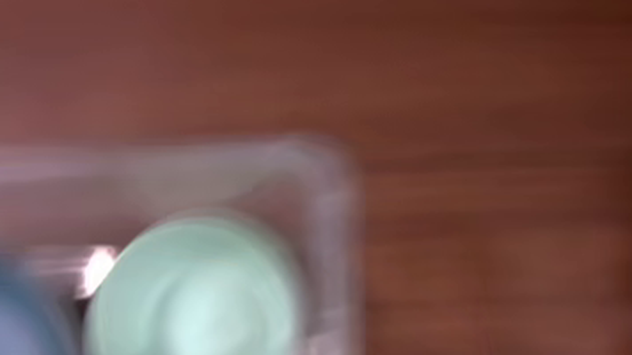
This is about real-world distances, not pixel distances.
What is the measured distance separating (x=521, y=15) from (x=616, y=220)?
18.2 centimetres

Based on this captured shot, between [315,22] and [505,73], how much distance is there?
0.515 feet

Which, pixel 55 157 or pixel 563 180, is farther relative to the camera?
pixel 55 157

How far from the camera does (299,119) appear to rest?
448 millimetres

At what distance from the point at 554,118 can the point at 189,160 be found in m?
0.28

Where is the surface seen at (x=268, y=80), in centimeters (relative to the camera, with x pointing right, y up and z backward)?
(-3.6, 7.5, -46.3)

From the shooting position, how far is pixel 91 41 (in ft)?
1.62

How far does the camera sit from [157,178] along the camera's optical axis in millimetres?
441

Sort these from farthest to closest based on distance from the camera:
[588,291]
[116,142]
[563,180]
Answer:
1. [116,142]
2. [563,180]
3. [588,291]

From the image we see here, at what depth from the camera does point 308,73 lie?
1.515 feet

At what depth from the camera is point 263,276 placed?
37.5cm

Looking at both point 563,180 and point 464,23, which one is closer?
point 563,180

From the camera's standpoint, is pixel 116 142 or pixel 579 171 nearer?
pixel 579 171

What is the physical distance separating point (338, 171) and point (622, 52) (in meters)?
0.24

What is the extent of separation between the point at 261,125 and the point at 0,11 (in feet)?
0.83

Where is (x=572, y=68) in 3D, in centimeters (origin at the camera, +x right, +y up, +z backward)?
(19.9, 8.5, -43.9)

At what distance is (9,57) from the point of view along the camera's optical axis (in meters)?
0.50

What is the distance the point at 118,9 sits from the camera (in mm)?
504

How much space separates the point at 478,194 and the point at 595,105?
117 millimetres

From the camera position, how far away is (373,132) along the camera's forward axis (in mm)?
436

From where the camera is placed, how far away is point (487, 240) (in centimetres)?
39.6

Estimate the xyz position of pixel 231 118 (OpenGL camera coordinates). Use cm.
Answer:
(-6.3, 4.5, -45.4)

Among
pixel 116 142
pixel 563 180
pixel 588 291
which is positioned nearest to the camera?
pixel 588 291
